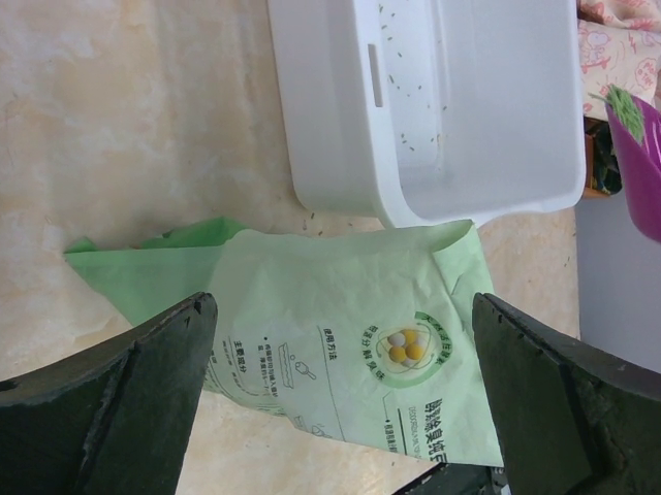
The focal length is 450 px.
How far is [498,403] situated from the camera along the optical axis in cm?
12.3

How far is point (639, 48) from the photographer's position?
555 mm

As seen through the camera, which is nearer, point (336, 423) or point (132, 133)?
point (336, 423)

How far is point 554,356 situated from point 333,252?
0.124m

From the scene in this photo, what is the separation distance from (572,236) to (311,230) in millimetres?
581

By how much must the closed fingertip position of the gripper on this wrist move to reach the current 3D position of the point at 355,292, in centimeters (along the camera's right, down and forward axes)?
(0.8, 0.2, 6.4)

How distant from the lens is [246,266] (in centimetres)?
23.2

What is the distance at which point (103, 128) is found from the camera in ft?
1.025

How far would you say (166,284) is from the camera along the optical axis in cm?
28.2

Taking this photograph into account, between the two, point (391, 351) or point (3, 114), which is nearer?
point (391, 351)

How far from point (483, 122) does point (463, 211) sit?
23.1 cm

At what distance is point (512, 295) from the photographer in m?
0.656

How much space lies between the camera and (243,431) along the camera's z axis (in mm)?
382

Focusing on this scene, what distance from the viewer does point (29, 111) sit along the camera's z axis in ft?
0.938

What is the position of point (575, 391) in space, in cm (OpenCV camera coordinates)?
(4.6, 2.7, 8.2)

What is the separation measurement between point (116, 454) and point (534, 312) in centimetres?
71.8

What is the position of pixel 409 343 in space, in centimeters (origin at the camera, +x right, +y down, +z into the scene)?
(4.1, 5.0, 22.8)

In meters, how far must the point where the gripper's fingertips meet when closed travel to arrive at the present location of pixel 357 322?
0.077

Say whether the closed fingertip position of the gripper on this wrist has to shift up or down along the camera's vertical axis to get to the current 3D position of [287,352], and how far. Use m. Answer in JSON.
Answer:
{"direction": "down", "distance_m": 0.036}

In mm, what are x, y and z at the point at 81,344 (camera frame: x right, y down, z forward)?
(-169, 66, 305)

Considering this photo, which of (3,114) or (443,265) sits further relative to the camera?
(3,114)

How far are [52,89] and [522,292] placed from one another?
0.633 m

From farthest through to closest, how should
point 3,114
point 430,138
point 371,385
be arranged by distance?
point 430,138, point 3,114, point 371,385

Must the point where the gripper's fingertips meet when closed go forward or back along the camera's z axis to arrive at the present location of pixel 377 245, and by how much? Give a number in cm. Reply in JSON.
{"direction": "forward", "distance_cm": 4.5}

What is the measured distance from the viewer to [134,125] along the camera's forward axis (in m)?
0.325

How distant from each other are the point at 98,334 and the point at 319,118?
8.74 inches

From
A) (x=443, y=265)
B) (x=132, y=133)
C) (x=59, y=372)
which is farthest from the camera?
(x=132, y=133)
